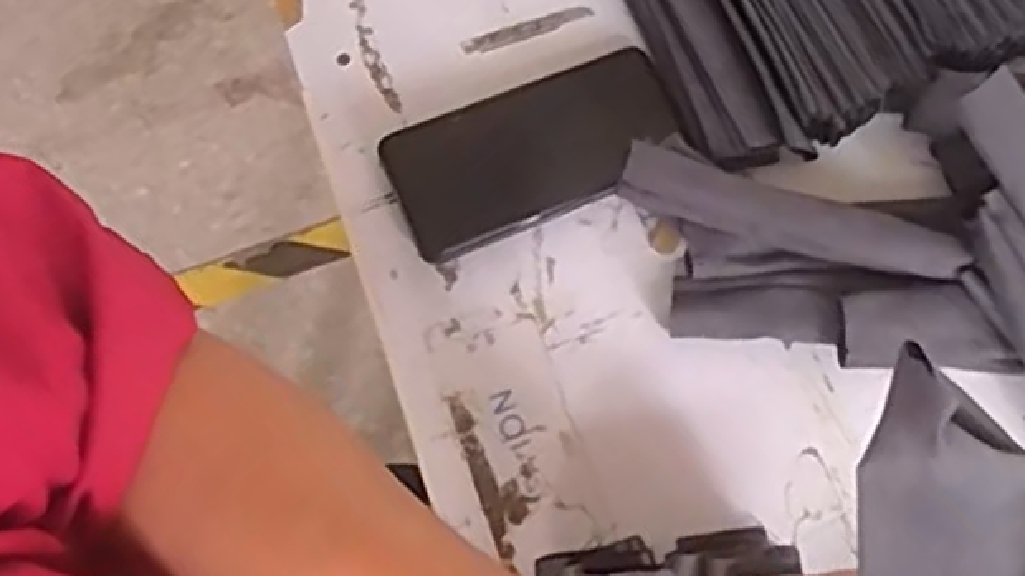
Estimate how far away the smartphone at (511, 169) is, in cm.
57.0
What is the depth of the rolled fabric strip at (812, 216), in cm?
53.0
